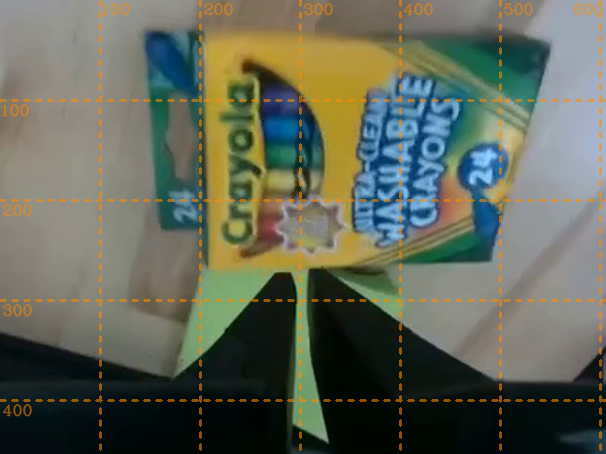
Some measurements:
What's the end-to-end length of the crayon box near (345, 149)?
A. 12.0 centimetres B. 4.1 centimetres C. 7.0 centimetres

A.

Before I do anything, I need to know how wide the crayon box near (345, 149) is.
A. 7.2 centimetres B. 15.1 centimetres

A.

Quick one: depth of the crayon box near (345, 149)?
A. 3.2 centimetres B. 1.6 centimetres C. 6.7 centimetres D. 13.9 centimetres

D.

